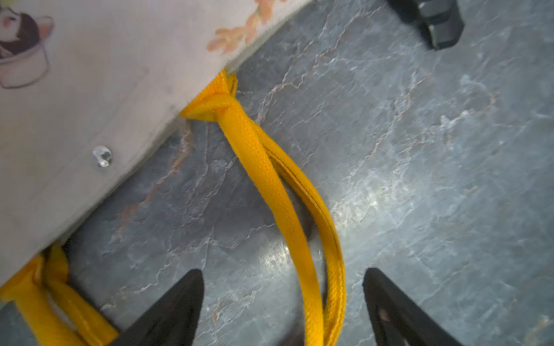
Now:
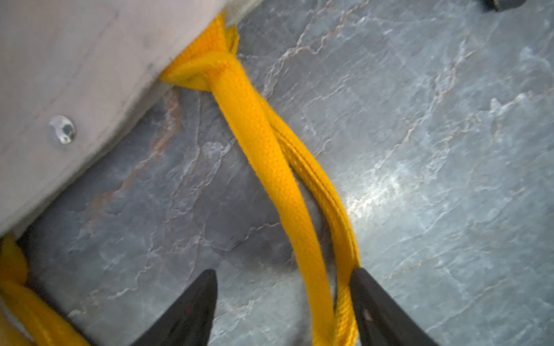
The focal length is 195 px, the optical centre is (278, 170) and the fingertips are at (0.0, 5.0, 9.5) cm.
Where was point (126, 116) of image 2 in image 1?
[152, 144]
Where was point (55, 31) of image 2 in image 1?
[98, 82]
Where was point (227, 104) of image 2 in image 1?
[230, 133]
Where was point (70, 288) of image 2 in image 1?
[103, 285]
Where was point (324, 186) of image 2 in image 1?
[307, 191]
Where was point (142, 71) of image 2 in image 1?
[165, 111]
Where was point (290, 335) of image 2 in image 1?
[288, 320]
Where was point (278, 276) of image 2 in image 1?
[276, 269]
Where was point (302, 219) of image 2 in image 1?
[290, 217]
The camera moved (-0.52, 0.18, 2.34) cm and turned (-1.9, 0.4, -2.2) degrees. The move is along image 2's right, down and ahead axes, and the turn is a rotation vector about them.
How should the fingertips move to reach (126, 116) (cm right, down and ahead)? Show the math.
In image 1: (152, 144)
Lens distortion: small
With the camera's turn undone = (152, 144) rotated by (1.9, -0.4, 2.2) degrees = (151, 132)
Disparity in x = 151 - 126 = 25 px
Pixels from centre = 151 - 278 = -127 px
Depth = (focal length * move right - pixels from centre * move ahead) / disparity = (195 * (-0.52) - (-127) * 2.34) / 25 = (-101.4 - (-297.18)) / 25 = 195.78 / 25 = 7.8 cm
Right of the camera = (x - centre x) * depth / focal length = (126 - 278) * 7.8 / 195 = -6.1 cm
Down from the camera = (y - centre y) * depth / focal length = (116 - 170) * 7.8 / 195 = -2.2 cm
From the fingertips = (right, down, depth) - fingertips = (-6.1, -2.2, 7.8) - (0.0, 5.0, 9.5) = (-6.1, -7.2, -1.7) cm
Between the fingers? no
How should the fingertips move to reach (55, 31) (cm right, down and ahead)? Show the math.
In image 1: (98, 82)
Lens distortion: small
With the camera's turn undone = (98, 82) rotated by (1.9, -0.4, 2.2) degrees = (96, 66)
Disparity in x = 96 - 55 = 41 px
Pixels from centre = 96 - 278 = -182 px
Depth = (focal length * move right - pixels from centre * move ahead) / disparity = (195 * (-0.52) - (-182) * 2.34) / 41 = (-101.4 - (-425.88)) / 41 = 324.48 / 41 = 7.9 cm
Right of the camera: about -9.2 cm
Down from the camera: about -5.3 cm
From the fingertips = (right, down, depth) - fingertips = (-9.2, -5.3, 7.9) - (0.0, 5.0, 9.5) = (-9.2, -10.3, -1.6) cm
Between the fingers? no
